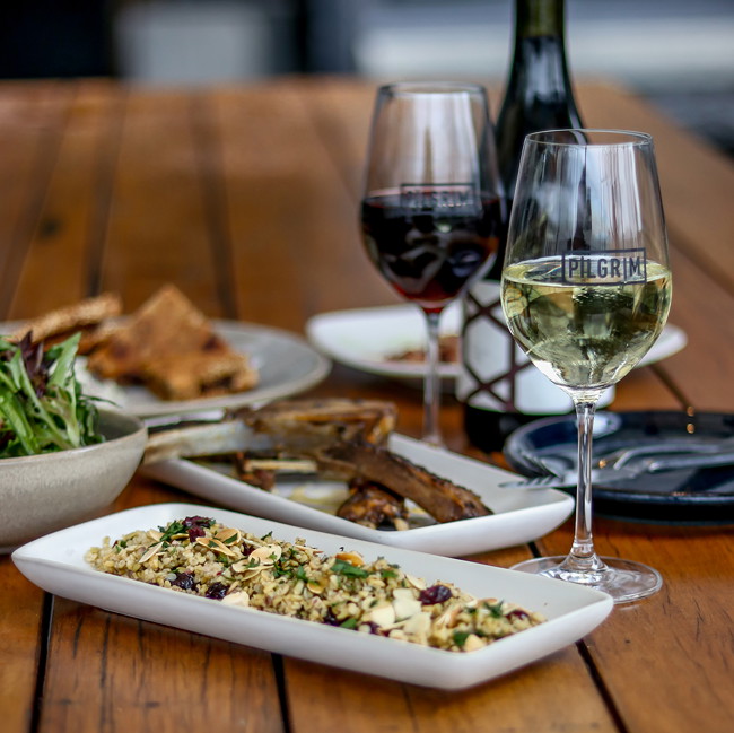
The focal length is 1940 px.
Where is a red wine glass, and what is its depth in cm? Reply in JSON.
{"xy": [433, 201], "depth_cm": 111.2}
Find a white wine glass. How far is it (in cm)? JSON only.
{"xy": [586, 299], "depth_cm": 90.7}
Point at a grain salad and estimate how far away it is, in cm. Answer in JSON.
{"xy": [308, 584], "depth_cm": 86.3}
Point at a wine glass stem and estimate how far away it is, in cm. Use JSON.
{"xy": [583, 495], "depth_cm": 94.0}
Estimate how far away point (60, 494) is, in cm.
96.6
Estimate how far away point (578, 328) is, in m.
0.91
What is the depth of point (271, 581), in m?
0.87
